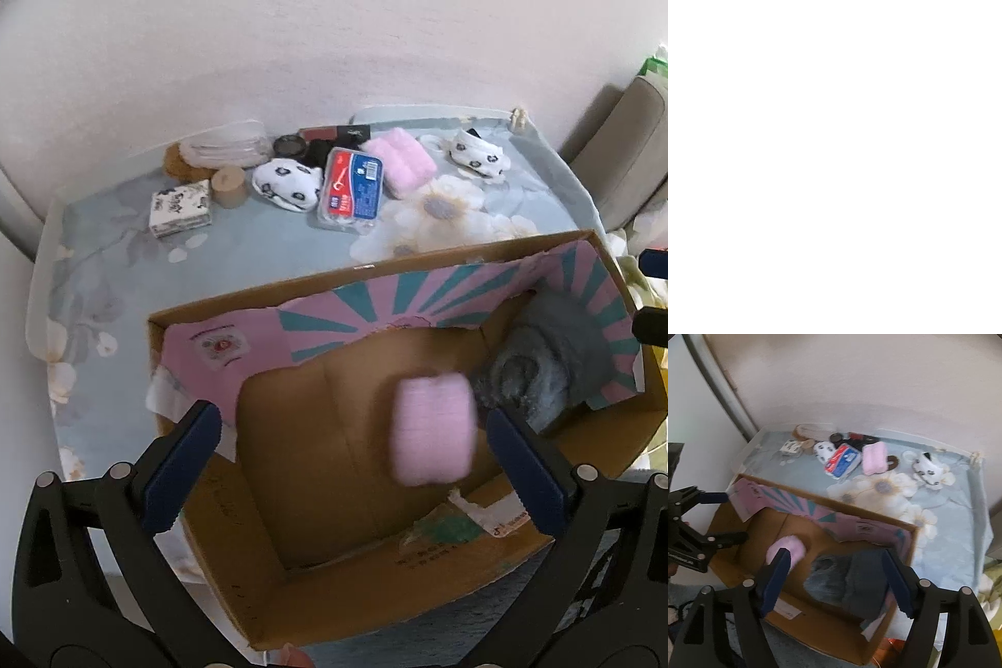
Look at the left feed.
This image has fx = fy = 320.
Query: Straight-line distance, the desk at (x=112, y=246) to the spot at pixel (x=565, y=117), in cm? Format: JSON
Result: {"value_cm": 69.3}
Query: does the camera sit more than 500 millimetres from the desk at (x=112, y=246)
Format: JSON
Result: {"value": false}
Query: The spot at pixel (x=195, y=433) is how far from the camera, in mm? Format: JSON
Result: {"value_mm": 90}
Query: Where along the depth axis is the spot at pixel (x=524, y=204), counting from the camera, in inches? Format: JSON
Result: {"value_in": 12.5}
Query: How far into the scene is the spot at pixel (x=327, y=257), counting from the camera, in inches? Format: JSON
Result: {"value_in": 10.6}
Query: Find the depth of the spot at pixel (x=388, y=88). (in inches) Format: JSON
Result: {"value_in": 10.6}
